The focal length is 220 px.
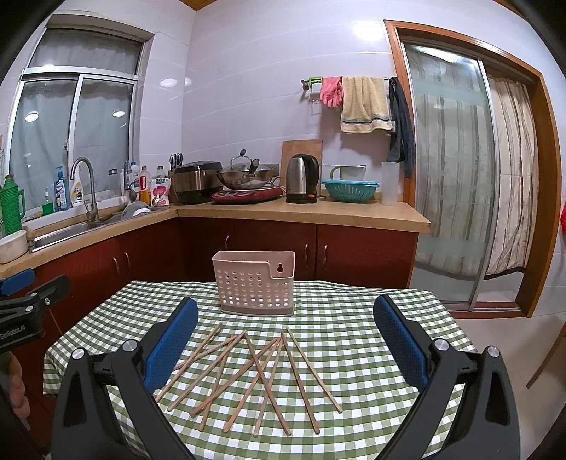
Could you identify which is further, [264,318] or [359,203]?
[359,203]

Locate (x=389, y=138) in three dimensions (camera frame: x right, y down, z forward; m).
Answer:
(0.609, -0.584, 1.059)

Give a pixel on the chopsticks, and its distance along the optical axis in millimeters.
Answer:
(252, 384), 300 millimeters

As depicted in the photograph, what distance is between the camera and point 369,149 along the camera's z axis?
1.129 m

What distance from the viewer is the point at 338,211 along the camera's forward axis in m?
0.800

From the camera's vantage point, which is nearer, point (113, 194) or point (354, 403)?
point (354, 403)

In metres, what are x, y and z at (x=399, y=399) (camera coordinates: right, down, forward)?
(0.186, 0.261, 0.242)

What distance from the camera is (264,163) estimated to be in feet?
4.576

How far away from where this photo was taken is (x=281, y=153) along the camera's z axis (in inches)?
52.23

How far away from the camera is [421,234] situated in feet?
4.455

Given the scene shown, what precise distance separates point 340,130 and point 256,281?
42.78 inches

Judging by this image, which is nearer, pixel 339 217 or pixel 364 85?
pixel 339 217

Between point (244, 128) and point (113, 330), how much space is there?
1.420 m

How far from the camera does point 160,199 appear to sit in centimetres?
118.3

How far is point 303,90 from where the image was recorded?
115.6 cm

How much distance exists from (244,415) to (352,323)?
0.315 m

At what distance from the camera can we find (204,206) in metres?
1.029

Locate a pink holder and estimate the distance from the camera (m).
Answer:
(254,283), 0.477 m

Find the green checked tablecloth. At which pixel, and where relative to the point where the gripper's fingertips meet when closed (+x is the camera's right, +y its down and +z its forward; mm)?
(354, 318), offset (165, 155, 347)

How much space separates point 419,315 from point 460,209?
1258 millimetres
